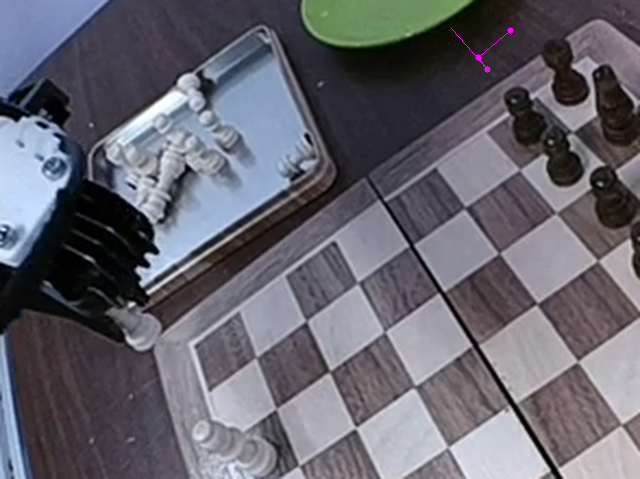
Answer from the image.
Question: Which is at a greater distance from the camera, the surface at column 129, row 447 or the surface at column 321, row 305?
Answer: the surface at column 129, row 447

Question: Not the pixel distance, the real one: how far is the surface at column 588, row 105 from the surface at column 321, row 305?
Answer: about 6.0in

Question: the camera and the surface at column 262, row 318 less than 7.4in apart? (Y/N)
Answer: N

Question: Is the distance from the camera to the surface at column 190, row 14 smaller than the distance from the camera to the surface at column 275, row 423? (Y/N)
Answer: N

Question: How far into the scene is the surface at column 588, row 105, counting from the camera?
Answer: about 12.5in

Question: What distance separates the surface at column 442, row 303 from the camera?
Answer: about 11.9in

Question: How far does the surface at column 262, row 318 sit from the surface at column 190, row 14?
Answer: about 14.1in

